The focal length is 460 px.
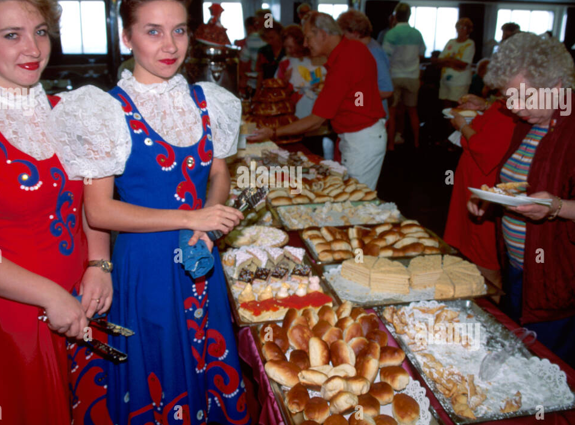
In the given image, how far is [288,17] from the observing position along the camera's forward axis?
1352 cm

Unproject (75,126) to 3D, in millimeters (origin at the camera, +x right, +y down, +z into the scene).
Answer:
(-645, -262, 1380)

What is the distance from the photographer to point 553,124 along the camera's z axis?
2066 mm

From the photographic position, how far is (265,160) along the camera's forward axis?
4060mm

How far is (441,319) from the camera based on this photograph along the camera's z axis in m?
1.85

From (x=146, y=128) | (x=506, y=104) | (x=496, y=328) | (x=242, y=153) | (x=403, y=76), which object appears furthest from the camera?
(x=403, y=76)

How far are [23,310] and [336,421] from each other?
1014 millimetres

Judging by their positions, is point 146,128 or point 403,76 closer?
point 146,128

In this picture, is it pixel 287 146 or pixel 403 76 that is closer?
pixel 287 146

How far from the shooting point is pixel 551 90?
6.81ft

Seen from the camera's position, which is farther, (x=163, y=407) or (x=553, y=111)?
(x=553, y=111)

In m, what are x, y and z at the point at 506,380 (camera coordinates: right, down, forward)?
(0.72, 0.56, 1.57)

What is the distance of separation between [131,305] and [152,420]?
1.37 ft

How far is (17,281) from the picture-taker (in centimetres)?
131

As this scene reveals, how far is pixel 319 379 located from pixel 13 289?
96 cm

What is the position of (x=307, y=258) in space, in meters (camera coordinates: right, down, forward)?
(0.10, 0.24, 2.41)

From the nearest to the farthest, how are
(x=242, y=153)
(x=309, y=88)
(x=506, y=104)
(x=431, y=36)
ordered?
1. (x=506, y=104)
2. (x=242, y=153)
3. (x=309, y=88)
4. (x=431, y=36)

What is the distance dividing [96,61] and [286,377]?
14.4m

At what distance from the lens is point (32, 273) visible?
1.34 m

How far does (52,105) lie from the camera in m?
1.52

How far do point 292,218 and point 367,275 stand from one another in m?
0.92

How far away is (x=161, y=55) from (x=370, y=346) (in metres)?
1.19

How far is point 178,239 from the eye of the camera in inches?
63.7
